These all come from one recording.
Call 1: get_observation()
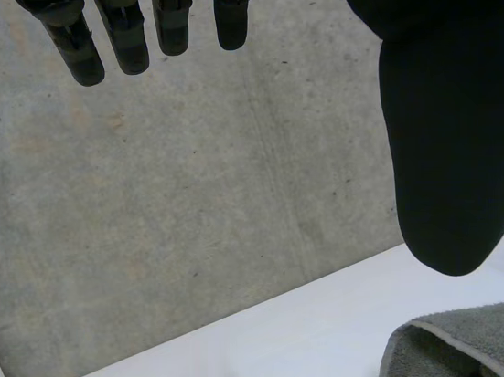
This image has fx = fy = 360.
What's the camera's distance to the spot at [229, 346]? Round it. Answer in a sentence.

I'd estimate 60 centimetres.

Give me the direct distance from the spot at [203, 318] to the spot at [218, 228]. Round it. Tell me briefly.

Approximately 18 centimetres.

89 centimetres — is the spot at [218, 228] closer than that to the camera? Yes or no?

yes

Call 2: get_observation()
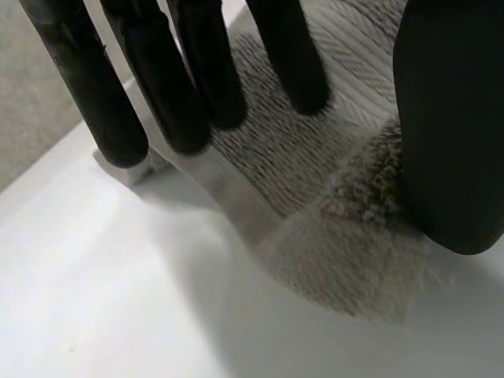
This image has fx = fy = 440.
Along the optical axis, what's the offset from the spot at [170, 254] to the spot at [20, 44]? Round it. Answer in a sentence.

The spot at [20, 44] is 33 centimetres farther back.

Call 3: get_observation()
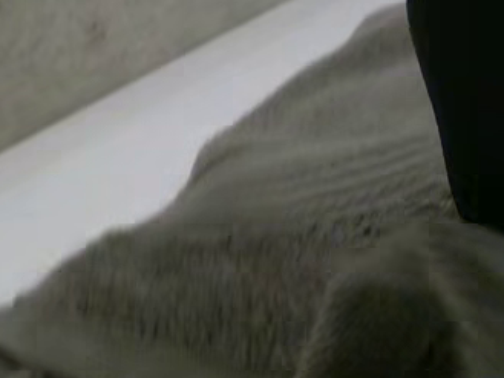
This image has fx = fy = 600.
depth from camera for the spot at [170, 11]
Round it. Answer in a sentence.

The depth is 72 centimetres.

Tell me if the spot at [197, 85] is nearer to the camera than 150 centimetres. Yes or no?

yes

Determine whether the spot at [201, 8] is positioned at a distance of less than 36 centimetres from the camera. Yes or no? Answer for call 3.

no

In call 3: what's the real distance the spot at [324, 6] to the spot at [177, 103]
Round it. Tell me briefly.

Roughly 27 centimetres.

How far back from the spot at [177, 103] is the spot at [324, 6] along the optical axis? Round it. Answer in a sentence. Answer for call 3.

The spot at [324, 6] is 17 centimetres farther back.

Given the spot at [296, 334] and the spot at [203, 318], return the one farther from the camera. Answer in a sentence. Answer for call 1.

The spot at [203, 318] is more distant.

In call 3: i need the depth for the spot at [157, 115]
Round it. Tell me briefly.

About 55 centimetres from the camera.

